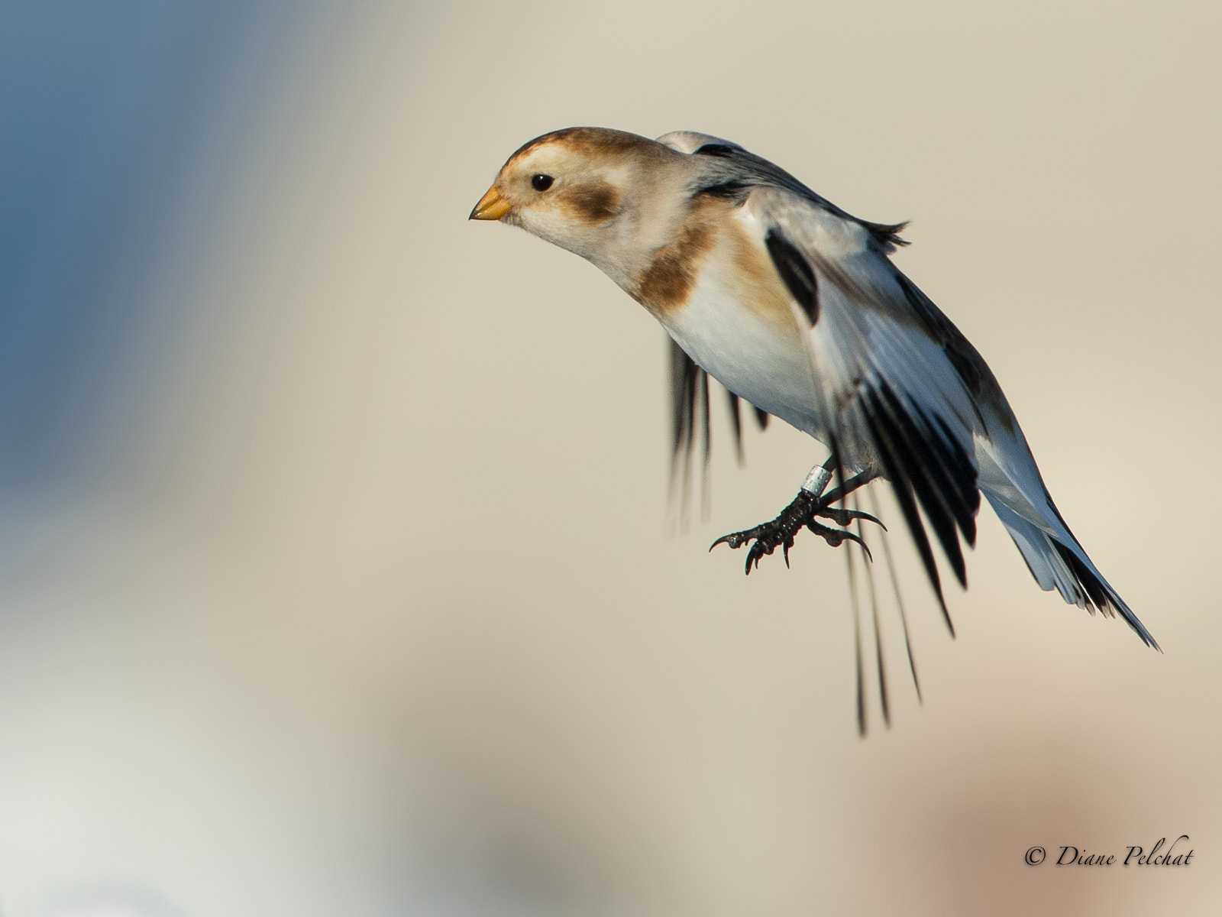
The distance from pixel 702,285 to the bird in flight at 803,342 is 1 in.
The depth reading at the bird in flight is 11 in.
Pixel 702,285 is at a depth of 12 in.
